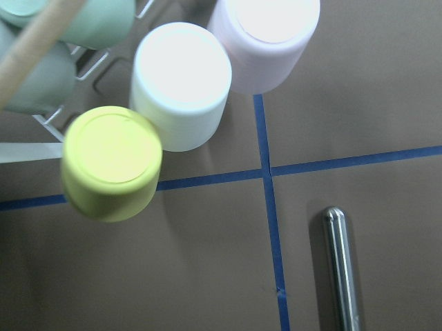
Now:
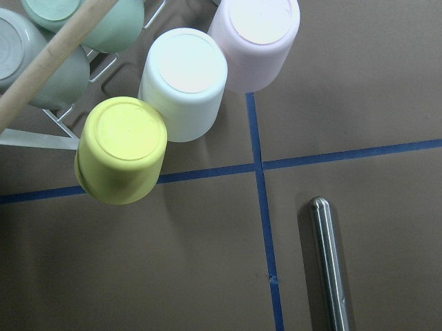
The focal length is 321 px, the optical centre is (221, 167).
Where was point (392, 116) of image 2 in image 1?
[416, 116]
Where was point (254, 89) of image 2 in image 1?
[262, 90]
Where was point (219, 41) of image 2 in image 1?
[222, 38]
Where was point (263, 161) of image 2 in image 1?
[271, 167]
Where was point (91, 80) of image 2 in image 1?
[80, 78]
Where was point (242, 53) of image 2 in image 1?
[248, 53]
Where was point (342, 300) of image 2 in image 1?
[356, 316]
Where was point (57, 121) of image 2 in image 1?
[45, 124]
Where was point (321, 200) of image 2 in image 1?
[335, 210]
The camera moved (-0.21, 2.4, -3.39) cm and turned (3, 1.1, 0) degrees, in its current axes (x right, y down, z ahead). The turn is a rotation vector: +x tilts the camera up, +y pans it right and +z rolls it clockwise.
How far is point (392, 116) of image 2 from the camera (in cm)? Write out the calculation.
Match in image 1: (416, 116)
Lens distortion: small
Corrected for the turn = (416, 116) rotated by (-3, -1.1, 0) degrees = (406, 134)
Parallax in y = 134 − 116 = 18 px
Pixels from centre = 134 − 167 = -33 px
Depth = (focal length × move down − pixels from centre × move ahead) / parallax = (321 × 2.4 − (-33) × (-3.39)) / 18 = (770.4 − 111.87) / 18 = 658.53 / 18 = 36.6 cm
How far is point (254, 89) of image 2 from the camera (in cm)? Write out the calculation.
Match in image 1: (262, 90)
Lens distortion: small
Corrected for the turn = (262, 90) rotated by (-3, -1.1, 0) degrees = (255, 108)
Parallax in y = 108 − 89 = 19 px
Pixels from centre = 108 − 167 = -59 px
Depth = (focal length × move down − pixels from centre × move ahead) / parallax = (321 × 2.4 − (-59) × (-3.39)) / 19 = (770.4 − 200.01) / 19 = 570.39 / 19 = 30.0 cm
